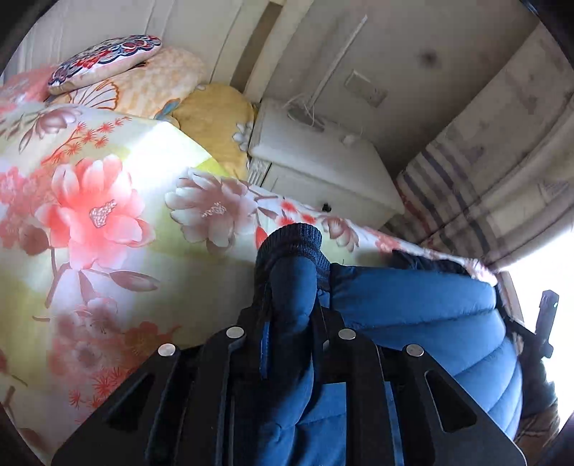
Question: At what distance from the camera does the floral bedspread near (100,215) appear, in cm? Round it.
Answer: ~10 centimetres

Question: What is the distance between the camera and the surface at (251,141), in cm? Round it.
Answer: ~50 centimetres

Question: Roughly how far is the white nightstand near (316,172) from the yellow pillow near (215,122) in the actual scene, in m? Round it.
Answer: ~0.29 metres

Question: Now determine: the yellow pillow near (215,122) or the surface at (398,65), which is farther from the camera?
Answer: the surface at (398,65)

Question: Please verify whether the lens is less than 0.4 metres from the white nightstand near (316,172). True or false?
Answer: false

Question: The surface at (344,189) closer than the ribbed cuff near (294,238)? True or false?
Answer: false

